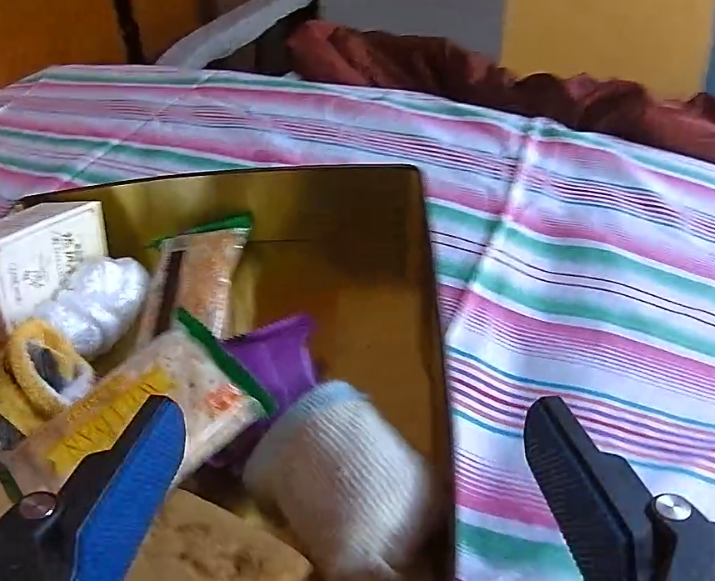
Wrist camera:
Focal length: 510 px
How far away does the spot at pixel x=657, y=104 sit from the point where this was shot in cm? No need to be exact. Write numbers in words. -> Thirty-six centimetres
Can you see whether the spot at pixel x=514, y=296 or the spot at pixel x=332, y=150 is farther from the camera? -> The spot at pixel x=332, y=150
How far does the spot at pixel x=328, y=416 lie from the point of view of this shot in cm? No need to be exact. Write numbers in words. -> Eighteen centimetres
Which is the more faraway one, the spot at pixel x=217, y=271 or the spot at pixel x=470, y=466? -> The spot at pixel x=217, y=271
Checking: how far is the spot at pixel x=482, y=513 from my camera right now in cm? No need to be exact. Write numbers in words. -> Nineteen centimetres
